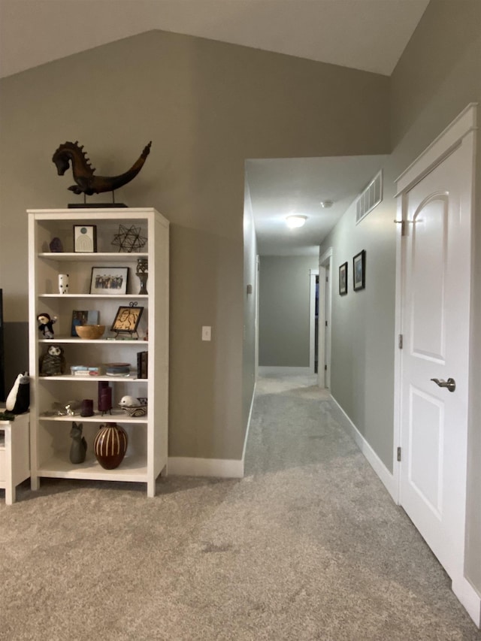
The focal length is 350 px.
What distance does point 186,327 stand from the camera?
2.64 m

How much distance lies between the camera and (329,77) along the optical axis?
2.54m

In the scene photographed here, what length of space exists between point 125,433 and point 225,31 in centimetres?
292

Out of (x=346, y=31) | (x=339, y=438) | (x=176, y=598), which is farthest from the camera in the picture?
(x=339, y=438)

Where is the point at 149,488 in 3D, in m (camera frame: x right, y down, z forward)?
(-0.59, 1.09, 2.29)

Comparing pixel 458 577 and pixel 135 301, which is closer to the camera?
pixel 458 577

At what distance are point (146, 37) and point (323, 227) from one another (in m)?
2.83

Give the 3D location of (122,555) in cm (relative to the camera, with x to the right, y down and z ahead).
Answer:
(-58, 116, 175)

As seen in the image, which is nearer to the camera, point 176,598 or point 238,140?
point 176,598

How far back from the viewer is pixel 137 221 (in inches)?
99.8

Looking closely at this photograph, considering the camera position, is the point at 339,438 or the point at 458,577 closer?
the point at 458,577

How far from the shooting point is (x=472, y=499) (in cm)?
144

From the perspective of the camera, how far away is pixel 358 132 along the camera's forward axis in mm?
2531

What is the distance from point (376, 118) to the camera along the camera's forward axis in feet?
8.27

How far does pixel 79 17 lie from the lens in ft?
7.98

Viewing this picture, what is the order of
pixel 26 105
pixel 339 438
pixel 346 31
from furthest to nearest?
pixel 339 438 > pixel 26 105 > pixel 346 31

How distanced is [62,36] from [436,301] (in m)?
3.09

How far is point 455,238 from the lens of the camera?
1.59 meters

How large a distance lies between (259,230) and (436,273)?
326cm

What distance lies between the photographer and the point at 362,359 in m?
3.16

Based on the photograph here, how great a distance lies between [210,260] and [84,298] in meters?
1.00

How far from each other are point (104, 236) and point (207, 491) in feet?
6.48

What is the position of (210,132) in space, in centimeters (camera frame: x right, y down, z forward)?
(-22, -138, 260)
